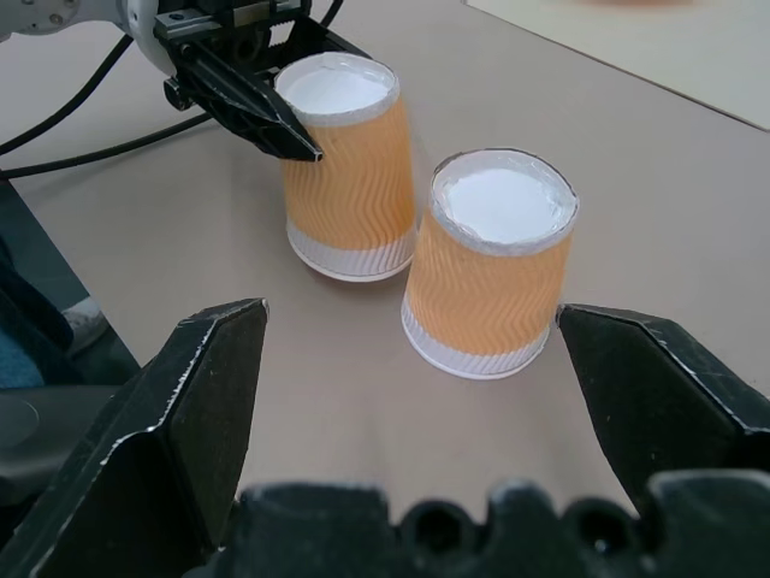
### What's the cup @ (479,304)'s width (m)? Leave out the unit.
0.060

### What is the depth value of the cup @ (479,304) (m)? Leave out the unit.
0.194

